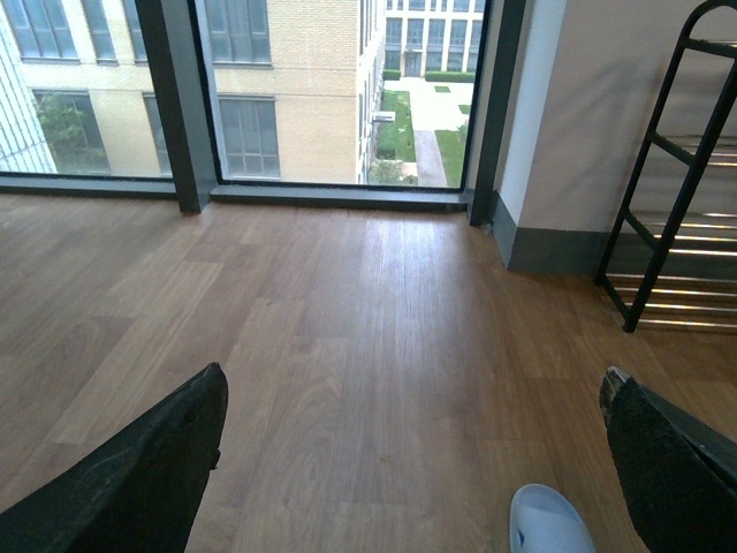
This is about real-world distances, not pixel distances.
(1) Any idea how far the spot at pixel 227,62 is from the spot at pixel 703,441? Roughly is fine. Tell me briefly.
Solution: approx 61 inches
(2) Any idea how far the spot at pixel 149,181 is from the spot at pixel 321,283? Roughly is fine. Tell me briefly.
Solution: approx 34 inches
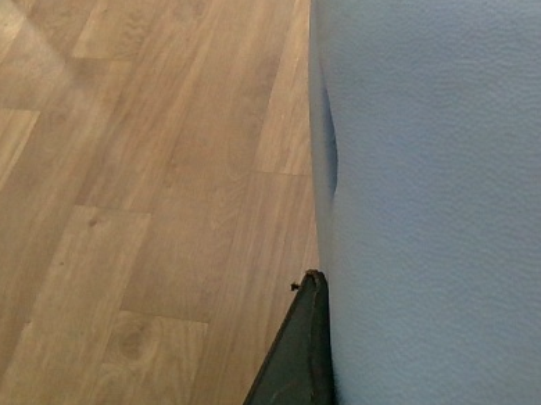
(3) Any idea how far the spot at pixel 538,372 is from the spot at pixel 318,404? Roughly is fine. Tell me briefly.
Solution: approx 1 inch
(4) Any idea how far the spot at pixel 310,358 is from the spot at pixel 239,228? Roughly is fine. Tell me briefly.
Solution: approx 25 inches
